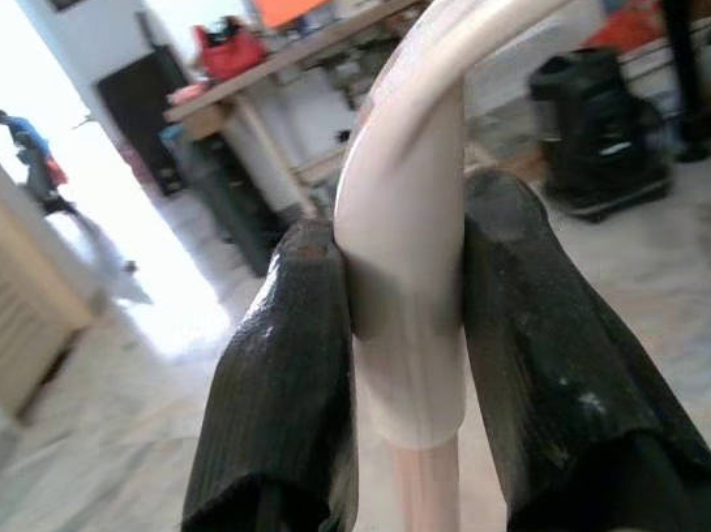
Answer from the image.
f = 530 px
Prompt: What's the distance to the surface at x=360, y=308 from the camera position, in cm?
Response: 9.0 centimetres

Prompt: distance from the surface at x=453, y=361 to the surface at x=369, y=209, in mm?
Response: 33 millimetres

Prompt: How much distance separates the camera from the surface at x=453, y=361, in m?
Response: 0.093 metres

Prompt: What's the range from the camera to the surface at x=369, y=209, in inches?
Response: 3.0 inches

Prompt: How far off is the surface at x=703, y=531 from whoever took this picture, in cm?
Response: 7.1 centimetres

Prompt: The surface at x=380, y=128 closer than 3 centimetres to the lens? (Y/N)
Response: N

